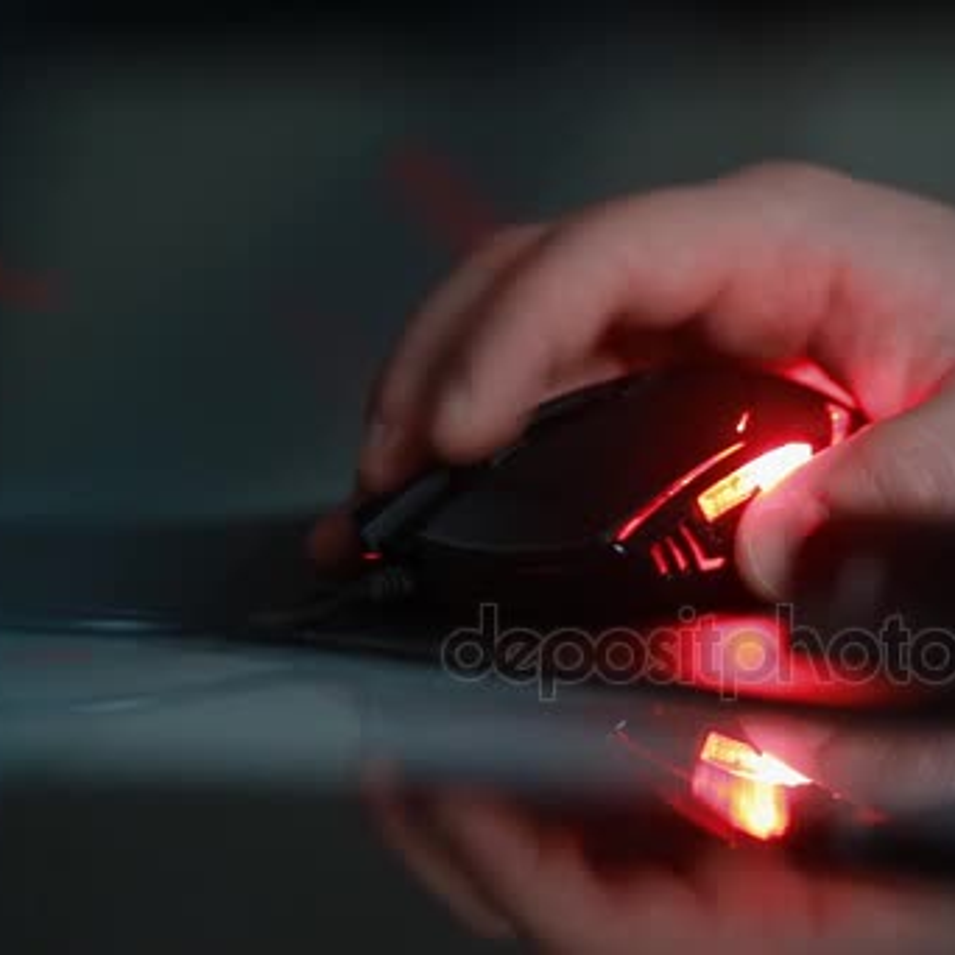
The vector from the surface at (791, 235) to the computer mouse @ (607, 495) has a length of 10.6 cm.
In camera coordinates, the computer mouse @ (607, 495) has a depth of 42.2 cm.
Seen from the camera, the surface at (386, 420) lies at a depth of 50.0 cm.
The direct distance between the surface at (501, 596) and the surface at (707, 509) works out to 4.3 cm.
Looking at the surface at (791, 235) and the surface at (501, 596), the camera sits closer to the surface at (501, 596).
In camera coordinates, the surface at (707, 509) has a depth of 42.3 cm.
